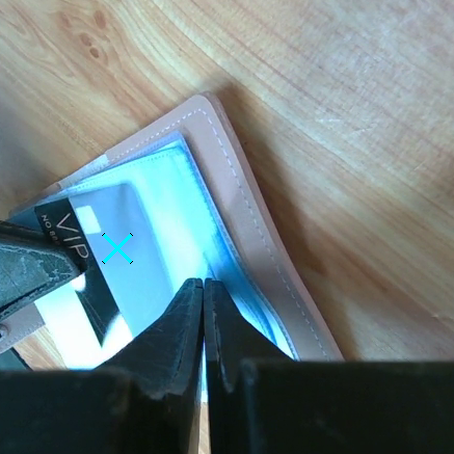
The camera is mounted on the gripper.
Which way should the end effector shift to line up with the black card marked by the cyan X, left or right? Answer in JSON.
{"estimate": "left"}
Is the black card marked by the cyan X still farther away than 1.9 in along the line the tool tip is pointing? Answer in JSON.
{"estimate": false}
